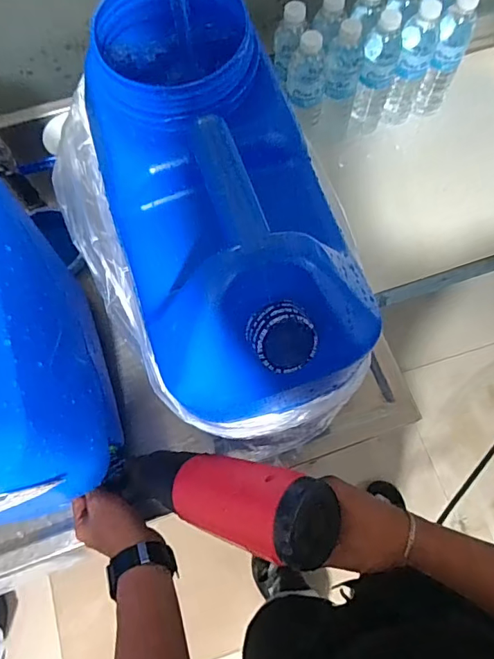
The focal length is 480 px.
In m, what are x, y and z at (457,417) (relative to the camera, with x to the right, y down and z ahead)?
(0.656, 0.276, 1.480)

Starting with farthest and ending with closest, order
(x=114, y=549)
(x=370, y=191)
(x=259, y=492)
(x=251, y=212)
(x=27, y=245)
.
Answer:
(x=370, y=191) > (x=114, y=549) > (x=27, y=245) > (x=259, y=492) > (x=251, y=212)

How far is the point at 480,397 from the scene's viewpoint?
4.977 feet

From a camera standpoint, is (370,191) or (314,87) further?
(370,191)

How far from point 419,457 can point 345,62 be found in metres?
1.15

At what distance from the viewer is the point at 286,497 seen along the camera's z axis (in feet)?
1.23

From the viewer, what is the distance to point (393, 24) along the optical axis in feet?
2.30

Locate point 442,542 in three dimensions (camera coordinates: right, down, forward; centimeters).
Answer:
(17.4, 19.0, 42.3)

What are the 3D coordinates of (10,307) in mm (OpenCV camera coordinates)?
(-183, -17, 369)

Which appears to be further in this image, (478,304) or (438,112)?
(478,304)

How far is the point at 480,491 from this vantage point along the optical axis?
56.35 inches

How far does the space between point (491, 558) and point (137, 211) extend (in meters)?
0.42

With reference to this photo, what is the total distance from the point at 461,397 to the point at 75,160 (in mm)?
1409

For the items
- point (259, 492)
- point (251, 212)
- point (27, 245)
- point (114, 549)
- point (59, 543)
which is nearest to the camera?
point (251, 212)

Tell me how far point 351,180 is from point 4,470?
0.77m

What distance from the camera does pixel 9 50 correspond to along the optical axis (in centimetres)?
70.8

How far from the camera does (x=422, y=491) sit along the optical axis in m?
1.44

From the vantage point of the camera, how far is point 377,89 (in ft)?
2.58

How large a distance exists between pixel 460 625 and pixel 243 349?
0.37 m

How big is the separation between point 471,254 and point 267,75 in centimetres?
60.0

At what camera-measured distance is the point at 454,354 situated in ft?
5.00

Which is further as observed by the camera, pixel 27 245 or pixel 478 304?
pixel 478 304

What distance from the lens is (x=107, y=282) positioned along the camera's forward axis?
0.43 m
